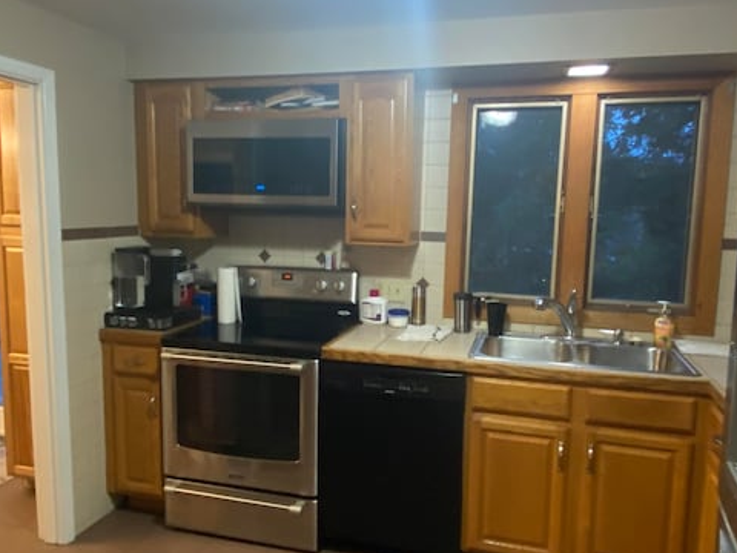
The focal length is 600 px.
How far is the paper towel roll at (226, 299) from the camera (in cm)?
300.2
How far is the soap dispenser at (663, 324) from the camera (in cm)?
259.2
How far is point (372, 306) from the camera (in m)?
3.018
